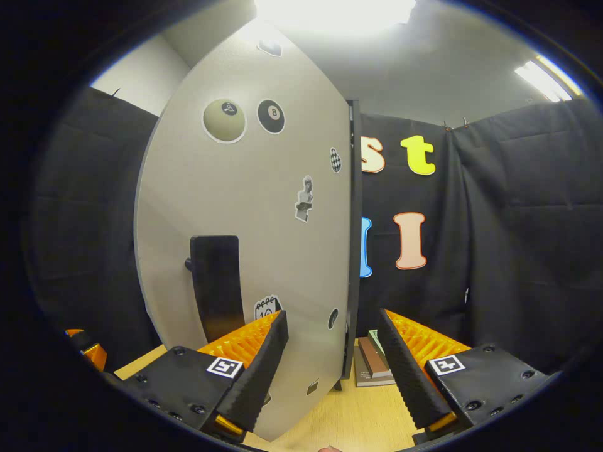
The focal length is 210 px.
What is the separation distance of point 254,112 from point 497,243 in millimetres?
940

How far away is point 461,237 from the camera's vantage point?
70.0cm

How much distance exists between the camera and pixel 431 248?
2.567 ft

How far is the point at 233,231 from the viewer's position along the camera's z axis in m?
0.162

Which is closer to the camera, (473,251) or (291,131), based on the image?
(291,131)

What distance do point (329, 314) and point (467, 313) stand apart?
0.793 m

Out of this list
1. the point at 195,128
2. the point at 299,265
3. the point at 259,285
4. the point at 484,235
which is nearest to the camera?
the point at 195,128

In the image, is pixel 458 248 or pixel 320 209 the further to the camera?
pixel 458 248

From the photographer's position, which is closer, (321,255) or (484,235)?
(321,255)

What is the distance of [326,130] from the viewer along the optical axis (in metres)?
0.294

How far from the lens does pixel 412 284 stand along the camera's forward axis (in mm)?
774

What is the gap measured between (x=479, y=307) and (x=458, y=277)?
0.205 m

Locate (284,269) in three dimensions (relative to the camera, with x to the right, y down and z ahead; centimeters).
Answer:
(-1.9, 5.4, 21.7)

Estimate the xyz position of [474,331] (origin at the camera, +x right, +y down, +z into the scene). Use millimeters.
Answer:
(730, 528, 503)

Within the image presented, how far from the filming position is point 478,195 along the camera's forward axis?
64.5cm

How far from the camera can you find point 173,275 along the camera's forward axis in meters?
0.117

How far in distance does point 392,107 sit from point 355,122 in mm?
867

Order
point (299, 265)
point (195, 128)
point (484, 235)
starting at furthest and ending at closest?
point (484, 235), point (299, 265), point (195, 128)

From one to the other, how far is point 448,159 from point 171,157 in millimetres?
1169

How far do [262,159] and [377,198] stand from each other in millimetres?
749

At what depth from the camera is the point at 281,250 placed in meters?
0.214

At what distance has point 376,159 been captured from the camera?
856 millimetres

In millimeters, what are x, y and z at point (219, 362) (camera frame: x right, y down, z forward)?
(-42, 71, 68)
